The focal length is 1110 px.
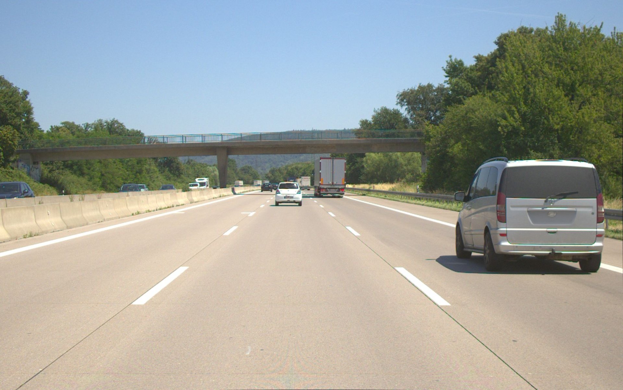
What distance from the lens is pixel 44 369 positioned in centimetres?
886

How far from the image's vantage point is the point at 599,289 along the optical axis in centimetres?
1598

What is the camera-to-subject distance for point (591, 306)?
1376cm

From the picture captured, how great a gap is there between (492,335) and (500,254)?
8.03m

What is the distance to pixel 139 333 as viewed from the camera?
35.9 feet

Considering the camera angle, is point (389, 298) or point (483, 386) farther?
point (389, 298)

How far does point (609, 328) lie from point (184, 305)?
16.5ft

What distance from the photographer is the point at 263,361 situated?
9.27 metres

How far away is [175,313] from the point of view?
12.6 metres

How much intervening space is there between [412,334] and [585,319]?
2385 millimetres

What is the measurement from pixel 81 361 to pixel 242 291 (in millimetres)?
6032

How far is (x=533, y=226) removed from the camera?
55.4ft

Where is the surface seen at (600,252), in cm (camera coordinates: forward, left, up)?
(1689, -441, -92)

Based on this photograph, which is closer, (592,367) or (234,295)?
(592,367)

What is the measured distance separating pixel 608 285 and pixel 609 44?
65993 mm

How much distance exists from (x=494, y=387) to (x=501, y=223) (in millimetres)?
10348

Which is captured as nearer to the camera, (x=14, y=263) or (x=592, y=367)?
(x=592, y=367)

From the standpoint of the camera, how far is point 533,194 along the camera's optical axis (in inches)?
666

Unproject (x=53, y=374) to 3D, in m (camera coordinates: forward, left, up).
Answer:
(8.76, 2.02, -1.43)

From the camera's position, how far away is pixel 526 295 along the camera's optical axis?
15.0 metres

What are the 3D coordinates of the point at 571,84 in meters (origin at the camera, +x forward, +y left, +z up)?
(75.09, -17.70, 7.12)

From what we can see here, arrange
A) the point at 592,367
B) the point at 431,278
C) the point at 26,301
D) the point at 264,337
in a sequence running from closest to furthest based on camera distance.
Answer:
the point at 592,367
the point at 264,337
the point at 26,301
the point at 431,278

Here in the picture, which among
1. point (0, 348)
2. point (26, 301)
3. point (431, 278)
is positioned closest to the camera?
point (0, 348)
